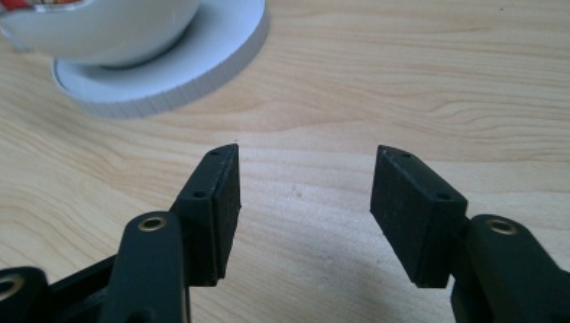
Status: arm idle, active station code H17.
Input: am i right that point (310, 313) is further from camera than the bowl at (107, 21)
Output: no
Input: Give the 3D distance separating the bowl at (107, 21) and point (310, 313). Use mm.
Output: 172
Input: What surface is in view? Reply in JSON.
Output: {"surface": "light wood-grain tabletop"}
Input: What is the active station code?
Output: Station code H17
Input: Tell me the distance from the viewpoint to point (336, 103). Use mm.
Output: 182
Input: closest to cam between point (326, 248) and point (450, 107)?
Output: point (326, 248)
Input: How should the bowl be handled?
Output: Grip it gently by the rim and keep it level so nothing inside spills.
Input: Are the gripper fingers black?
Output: Yes, the gripper fingers are black.
